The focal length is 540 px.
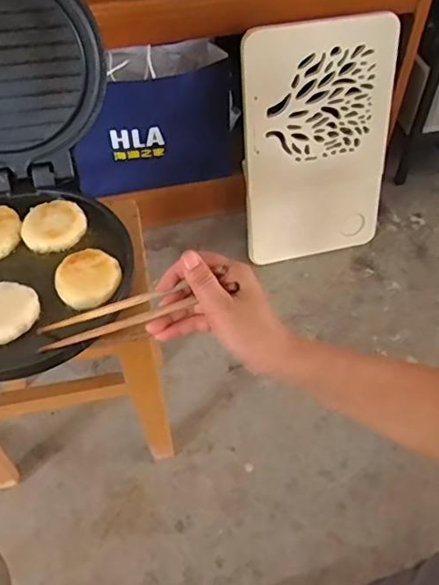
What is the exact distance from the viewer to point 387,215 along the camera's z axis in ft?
4.281

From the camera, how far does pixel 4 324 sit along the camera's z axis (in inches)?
21.59

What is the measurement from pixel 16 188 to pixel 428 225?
0.994 metres

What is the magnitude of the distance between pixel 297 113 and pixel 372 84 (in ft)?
0.518

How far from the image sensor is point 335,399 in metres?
0.448

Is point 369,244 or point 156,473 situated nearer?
point 156,473

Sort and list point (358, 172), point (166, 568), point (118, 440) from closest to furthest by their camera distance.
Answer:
1. point (166, 568)
2. point (118, 440)
3. point (358, 172)

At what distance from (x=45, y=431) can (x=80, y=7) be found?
713 mm

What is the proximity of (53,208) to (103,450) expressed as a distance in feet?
1.627

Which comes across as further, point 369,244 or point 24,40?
point 369,244

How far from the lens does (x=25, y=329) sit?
554mm

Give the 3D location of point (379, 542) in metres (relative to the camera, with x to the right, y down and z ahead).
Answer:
(0.254, 0.391, 0.896)

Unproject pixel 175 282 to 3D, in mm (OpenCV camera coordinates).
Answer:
(-38, -9, 461)

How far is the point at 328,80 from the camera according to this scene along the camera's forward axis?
96.7 cm

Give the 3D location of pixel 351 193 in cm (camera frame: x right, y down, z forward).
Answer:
(28.8, -21.6, 114.6)

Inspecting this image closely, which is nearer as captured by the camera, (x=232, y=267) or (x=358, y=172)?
(x=232, y=267)

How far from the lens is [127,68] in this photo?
0.982 m

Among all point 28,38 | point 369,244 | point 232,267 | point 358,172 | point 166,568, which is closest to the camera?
point 232,267

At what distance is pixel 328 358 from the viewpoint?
43.2cm

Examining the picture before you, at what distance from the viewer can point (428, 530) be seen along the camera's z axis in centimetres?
91.9

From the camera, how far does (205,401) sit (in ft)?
3.285

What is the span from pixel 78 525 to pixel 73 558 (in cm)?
4.5

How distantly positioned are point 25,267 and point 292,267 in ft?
2.401
